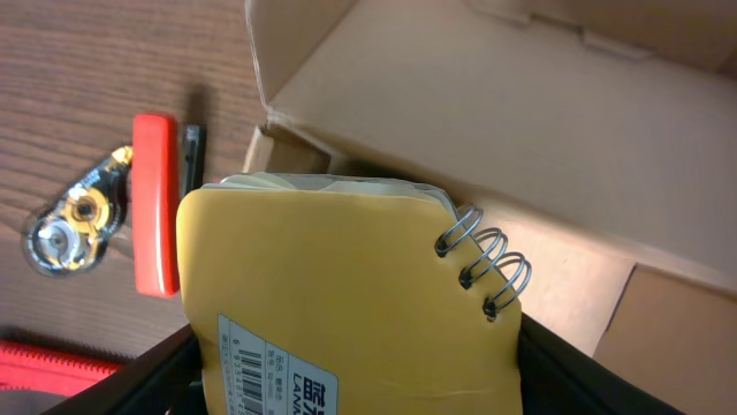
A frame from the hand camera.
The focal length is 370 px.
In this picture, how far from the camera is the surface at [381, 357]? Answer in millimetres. 74
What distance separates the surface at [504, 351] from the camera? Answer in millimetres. 74
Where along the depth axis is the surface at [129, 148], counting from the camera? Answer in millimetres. 230
